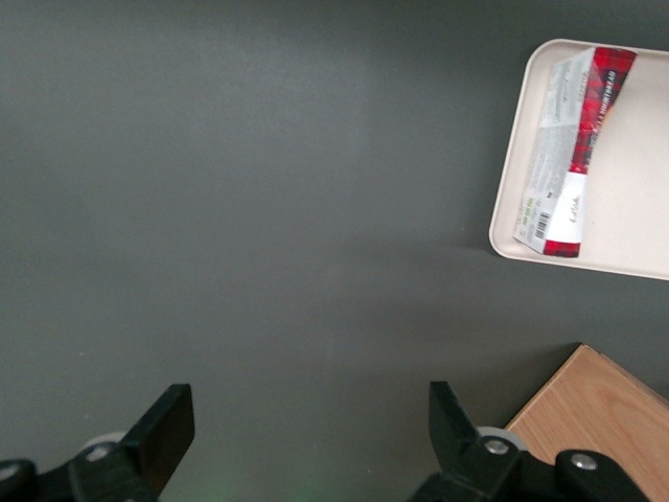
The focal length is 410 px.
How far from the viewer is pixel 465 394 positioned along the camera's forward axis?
0.60 metres

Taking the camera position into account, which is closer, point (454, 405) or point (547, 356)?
point (454, 405)

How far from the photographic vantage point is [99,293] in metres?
0.60

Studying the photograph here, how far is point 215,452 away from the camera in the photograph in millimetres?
660

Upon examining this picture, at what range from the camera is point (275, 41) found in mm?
493

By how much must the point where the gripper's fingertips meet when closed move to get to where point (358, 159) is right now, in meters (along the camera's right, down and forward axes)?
(0.039, -0.177, 0.360)

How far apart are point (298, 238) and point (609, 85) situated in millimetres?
384

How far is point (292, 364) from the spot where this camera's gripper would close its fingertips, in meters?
0.46

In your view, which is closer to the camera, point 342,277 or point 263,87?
point 263,87

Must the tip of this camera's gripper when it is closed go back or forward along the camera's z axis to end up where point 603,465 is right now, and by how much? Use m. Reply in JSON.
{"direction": "back", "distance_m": 0.071}

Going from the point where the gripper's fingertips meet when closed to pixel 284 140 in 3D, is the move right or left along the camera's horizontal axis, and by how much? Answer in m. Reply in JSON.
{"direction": "left", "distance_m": 0.056}

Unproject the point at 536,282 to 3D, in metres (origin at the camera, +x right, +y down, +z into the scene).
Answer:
(0.271, 0.036, 0.550)

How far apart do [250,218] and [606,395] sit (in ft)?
1.64

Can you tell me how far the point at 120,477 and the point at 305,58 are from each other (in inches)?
19.68

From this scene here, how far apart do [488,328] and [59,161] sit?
0.64 metres

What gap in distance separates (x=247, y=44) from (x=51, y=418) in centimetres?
66.1

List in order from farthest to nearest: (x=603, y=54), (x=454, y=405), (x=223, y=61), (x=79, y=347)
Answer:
(x=79, y=347) → (x=223, y=61) → (x=603, y=54) → (x=454, y=405)

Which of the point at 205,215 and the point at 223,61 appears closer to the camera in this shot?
the point at 223,61

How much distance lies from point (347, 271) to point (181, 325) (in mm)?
263

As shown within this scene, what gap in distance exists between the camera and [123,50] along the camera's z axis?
50.7 cm

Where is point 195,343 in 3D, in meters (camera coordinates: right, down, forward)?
(-0.213, 0.131, 0.610)

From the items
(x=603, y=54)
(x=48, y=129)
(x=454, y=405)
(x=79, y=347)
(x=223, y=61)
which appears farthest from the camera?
(x=79, y=347)

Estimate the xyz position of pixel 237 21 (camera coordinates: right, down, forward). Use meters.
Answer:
(-0.121, -0.286, 0.490)

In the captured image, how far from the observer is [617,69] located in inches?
15.14

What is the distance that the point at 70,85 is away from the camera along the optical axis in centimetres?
52.3

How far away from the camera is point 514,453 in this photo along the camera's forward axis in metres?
0.10

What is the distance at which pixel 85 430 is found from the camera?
666 mm
